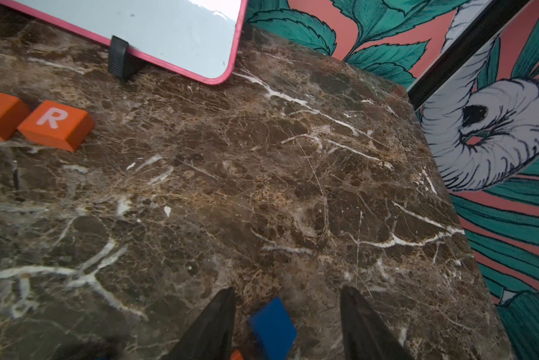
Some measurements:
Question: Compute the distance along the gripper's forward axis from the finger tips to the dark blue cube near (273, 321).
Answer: Roughly 2.7 cm.

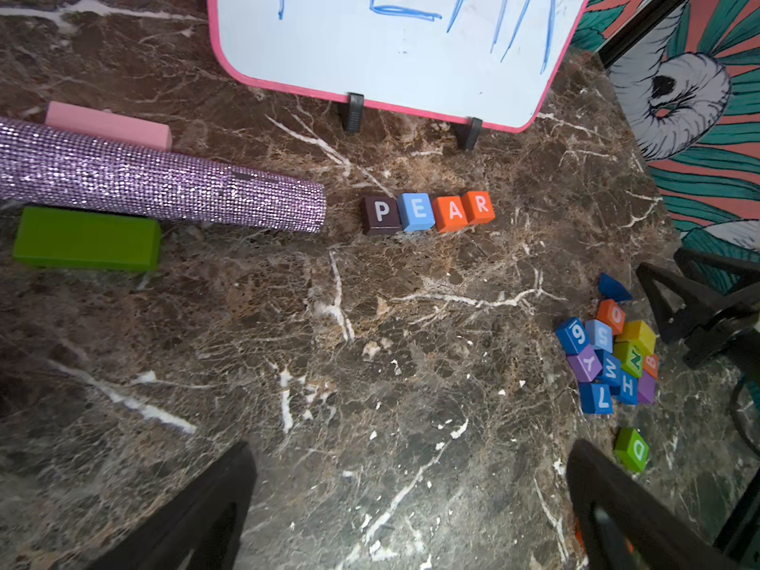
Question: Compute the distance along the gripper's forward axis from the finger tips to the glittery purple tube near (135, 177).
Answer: Roughly 12.7 cm.

